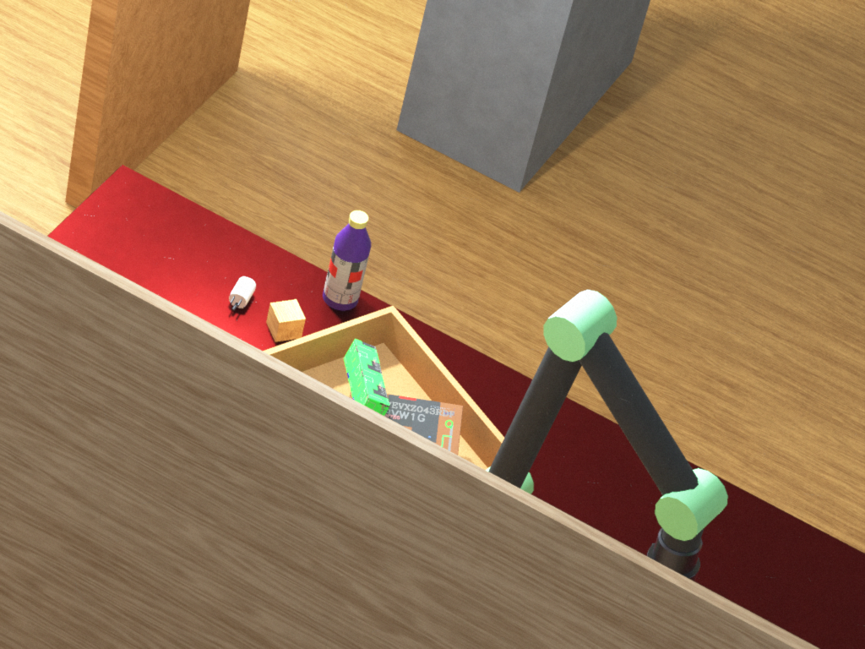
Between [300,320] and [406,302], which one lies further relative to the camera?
[406,302]

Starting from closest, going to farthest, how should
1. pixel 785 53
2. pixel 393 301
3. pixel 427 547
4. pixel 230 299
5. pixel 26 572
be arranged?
pixel 427 547 → pixel 26 572 → pixel 230 299 → pixel 393 301 → pixel 785 53

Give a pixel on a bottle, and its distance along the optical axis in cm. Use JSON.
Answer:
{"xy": [348, 264], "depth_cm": 474.4}

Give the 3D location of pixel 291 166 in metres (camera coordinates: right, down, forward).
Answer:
(-0.297, -0.335, 6.149)

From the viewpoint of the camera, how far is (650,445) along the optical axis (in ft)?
13.482

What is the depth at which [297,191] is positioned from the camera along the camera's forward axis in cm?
609.6

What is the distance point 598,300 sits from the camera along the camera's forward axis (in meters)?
4.099

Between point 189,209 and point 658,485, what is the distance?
1156 mm

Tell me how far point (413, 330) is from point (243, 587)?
0.665m

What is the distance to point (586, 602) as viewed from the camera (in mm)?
3875

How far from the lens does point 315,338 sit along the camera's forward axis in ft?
15.267

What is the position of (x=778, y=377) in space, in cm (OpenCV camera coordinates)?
(71.0, 10.8, 596.9)

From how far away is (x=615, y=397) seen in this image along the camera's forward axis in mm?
4099

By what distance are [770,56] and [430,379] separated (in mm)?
2295

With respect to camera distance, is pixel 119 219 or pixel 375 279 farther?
pixel 375 279

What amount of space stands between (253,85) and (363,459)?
2.500 m

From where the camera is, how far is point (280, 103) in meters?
6.284

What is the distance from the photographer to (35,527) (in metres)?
4.371

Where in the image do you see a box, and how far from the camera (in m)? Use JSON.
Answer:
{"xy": [366, 377], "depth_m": 4.541}
